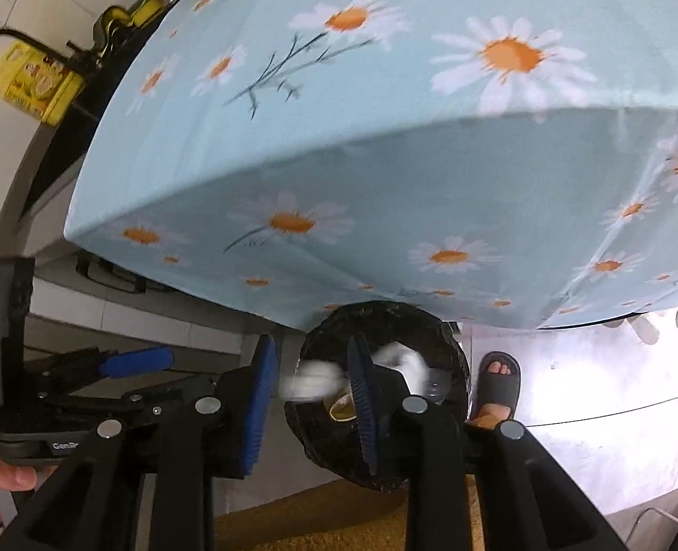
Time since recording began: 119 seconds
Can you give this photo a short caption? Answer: Gripper over a bin beside a table
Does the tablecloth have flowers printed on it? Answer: Yes, it is printed with daisies.
Depth of the spot at pixel (x=84, y=83) from the viewer? In metres, please. Leave out the unit. Answer: 0.442
Which one's further back, the spot at pixel (x=301, y=202) or the grey slipper located at (x=499, y=380)? Answer: grey slipper located at (x=499, y=380)
Judging from the image, how far is the grey slipper located at (x=499, y=380) from the blurred white tissue located at (x=312, y=383)? In metres, please. Leave out the unit. Answer: 0.574
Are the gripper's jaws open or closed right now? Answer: Open
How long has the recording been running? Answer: The recording has been running for 119 seconds.
